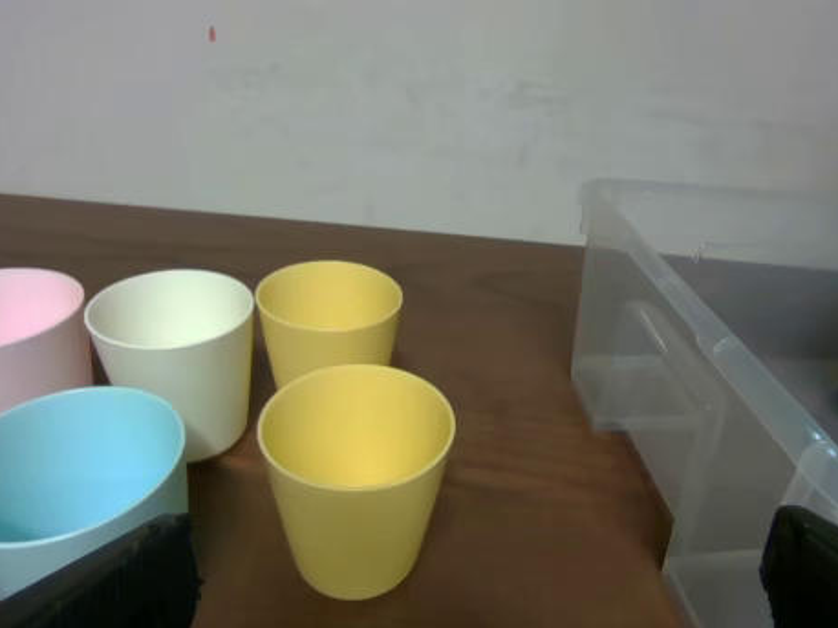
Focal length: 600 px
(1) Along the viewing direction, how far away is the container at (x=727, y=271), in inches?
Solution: About 16.1 in from the camera.
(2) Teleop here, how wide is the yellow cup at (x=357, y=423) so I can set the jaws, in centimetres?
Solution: Looks like 6.7 cm.
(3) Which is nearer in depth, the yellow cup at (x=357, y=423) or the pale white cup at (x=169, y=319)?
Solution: The closer one is the yellow cup.
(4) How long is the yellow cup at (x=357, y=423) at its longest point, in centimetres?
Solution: 9.8 cm.
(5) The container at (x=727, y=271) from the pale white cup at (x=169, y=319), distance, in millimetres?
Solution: Looks like 354 mm.
